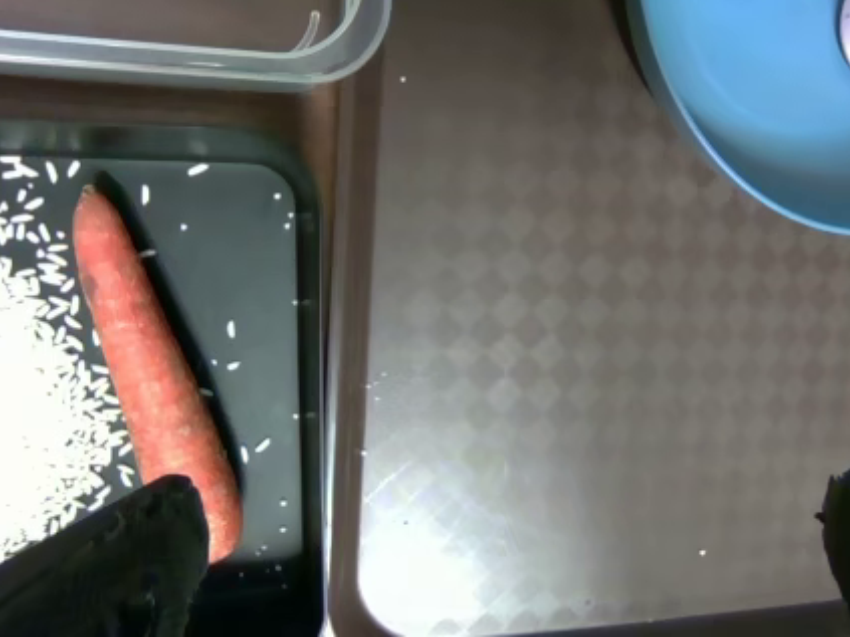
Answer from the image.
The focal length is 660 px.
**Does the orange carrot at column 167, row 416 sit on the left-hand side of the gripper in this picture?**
Yes.

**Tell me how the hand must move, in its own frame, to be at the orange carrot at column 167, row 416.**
Left 11.3 cm / down 6.5 cm / forward 10.2 cm.

